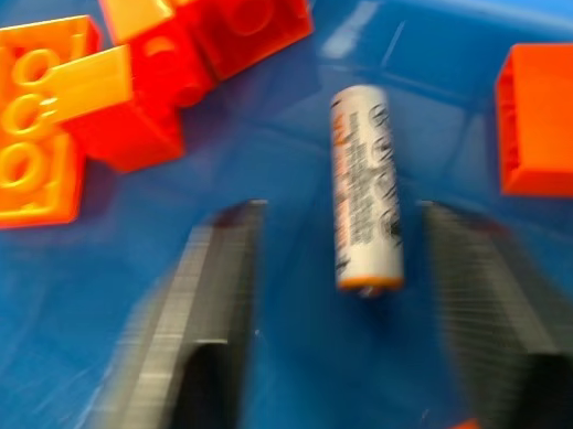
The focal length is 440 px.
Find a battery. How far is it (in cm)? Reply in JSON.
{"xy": [367, 216], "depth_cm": 10.0}
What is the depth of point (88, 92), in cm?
10.5
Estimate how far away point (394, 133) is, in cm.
11.9
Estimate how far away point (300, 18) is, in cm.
12.9
